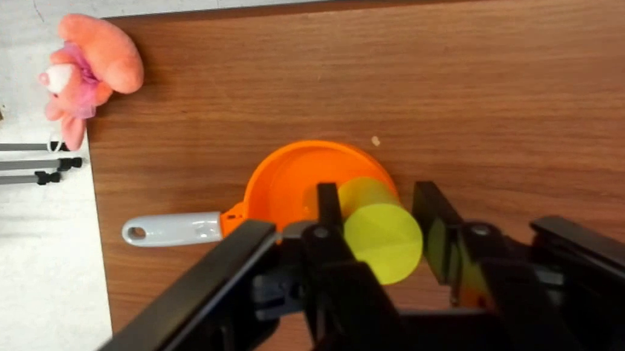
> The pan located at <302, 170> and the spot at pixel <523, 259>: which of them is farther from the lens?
the pan located at <302, 170>
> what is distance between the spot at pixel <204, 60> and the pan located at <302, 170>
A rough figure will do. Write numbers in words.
four inches
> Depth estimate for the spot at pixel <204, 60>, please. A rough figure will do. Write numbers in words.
eleven inches
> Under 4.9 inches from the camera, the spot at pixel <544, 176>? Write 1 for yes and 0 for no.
0
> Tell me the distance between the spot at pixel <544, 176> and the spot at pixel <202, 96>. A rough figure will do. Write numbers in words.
eight inches
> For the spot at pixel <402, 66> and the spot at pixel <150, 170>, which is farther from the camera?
the spot at pixel <150, 170>
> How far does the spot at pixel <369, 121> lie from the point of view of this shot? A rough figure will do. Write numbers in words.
ten inches
